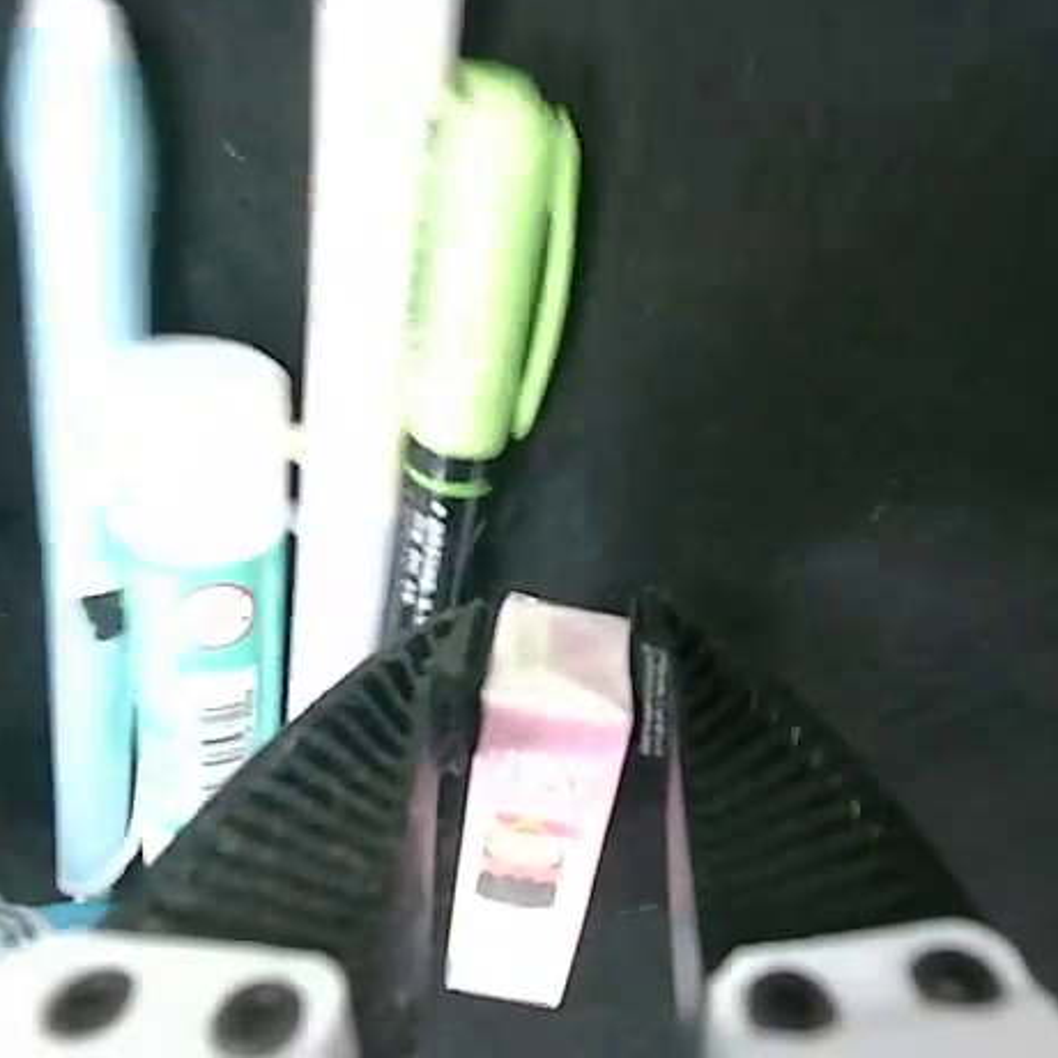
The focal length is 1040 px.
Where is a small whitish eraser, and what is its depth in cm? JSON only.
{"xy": [557, 691], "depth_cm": 12.5}
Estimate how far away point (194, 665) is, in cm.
13.9
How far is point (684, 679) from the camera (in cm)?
11.7
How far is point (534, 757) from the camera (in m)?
0.12
